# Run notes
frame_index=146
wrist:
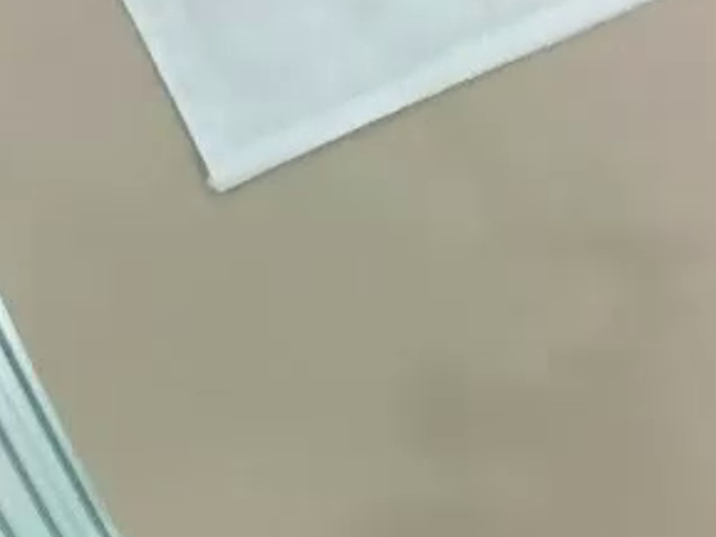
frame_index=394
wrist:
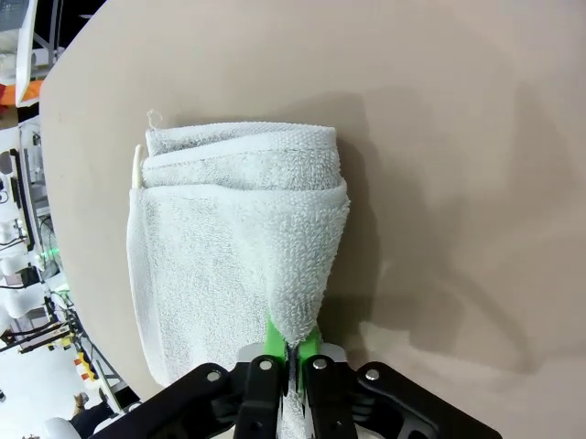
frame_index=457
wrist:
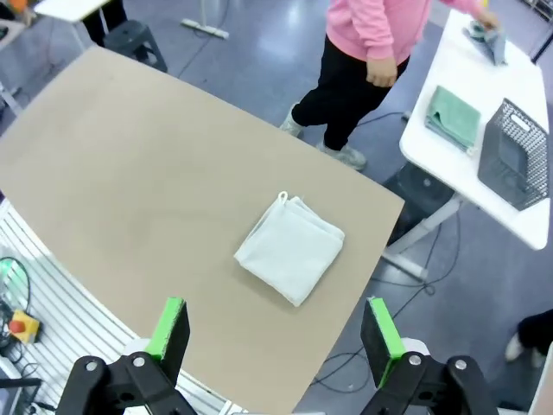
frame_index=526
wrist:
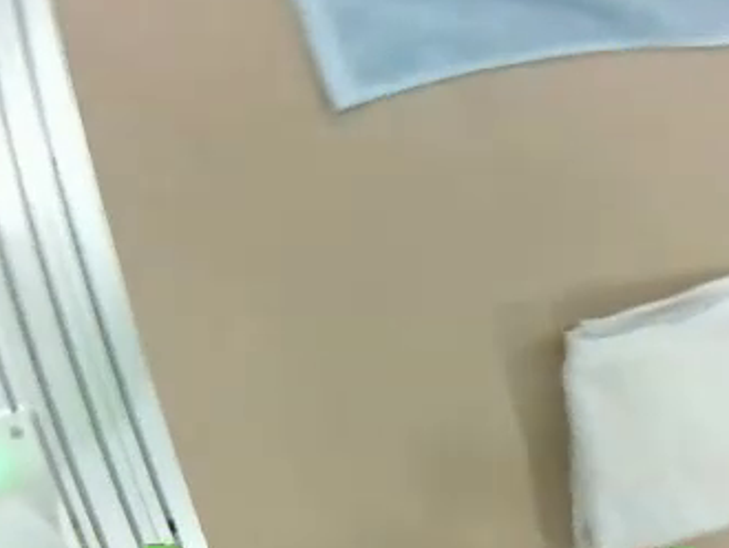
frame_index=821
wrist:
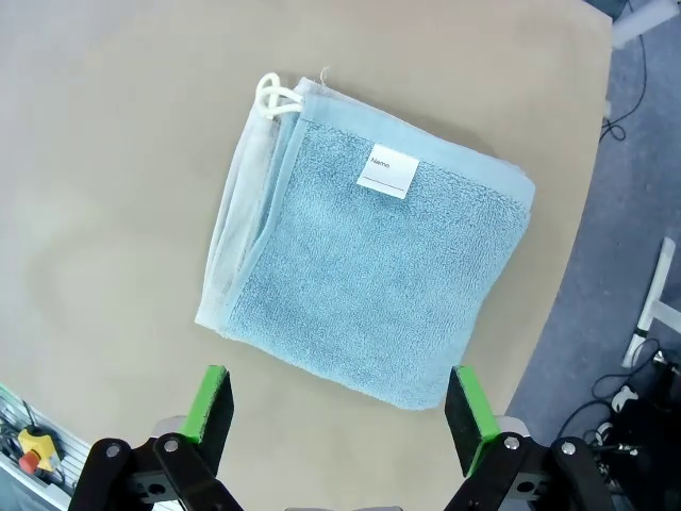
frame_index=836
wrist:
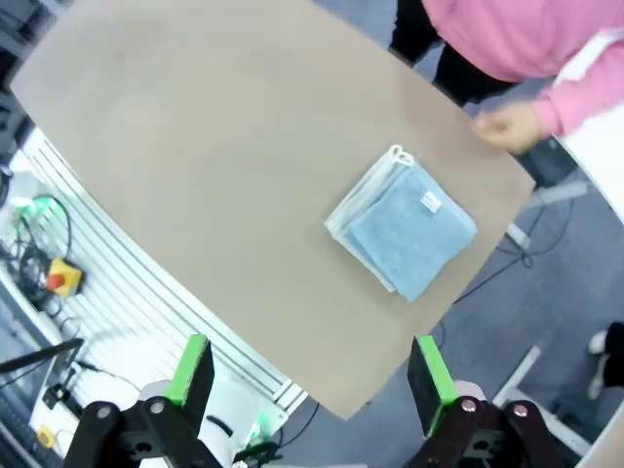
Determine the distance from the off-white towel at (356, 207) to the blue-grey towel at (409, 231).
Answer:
around 99 mm
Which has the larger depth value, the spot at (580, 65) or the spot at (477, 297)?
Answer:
the spot at (477, 297)
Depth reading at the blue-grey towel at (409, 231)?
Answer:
around 577 mm
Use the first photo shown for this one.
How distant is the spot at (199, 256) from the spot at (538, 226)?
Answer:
around 176 mm
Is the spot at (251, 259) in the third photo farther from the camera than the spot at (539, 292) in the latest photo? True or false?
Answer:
false
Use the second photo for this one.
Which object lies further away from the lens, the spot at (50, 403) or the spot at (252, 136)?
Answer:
the spot at (50, 403)
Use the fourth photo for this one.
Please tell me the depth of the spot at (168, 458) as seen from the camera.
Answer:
around 617 mm
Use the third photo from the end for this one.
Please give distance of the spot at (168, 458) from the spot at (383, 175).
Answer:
around 293 mm
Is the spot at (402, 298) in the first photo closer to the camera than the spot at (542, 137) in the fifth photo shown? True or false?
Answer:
false
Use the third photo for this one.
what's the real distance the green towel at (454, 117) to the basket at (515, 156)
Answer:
around 295 mm
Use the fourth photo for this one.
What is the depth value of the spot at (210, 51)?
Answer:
around 474 mm
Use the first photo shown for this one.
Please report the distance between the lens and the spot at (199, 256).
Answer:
around 438 mm
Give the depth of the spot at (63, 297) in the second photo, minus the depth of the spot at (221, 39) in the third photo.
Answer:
-814 mm
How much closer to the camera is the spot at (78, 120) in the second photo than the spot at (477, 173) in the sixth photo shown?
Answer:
274 mm
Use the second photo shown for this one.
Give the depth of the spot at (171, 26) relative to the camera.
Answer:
around 178 mm
